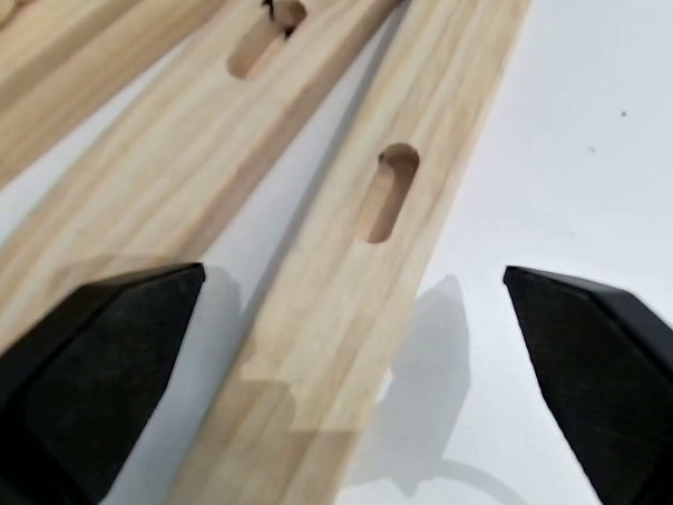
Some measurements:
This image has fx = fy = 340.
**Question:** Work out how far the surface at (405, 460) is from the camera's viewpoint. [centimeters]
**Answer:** The depth is 10.3 centimeters.

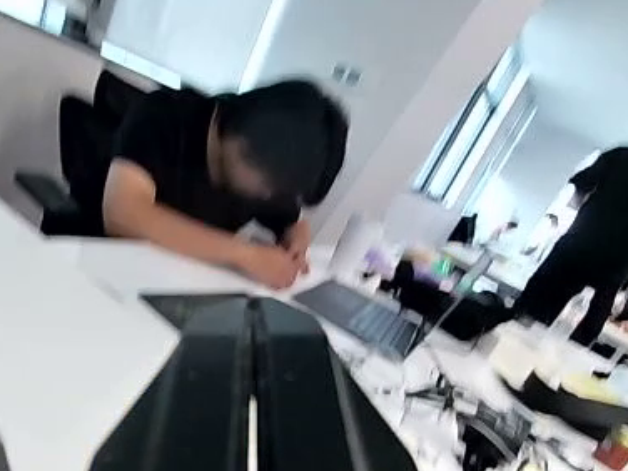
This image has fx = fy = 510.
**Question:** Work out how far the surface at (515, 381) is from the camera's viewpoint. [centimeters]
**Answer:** The depth is 119.6 centimeters.

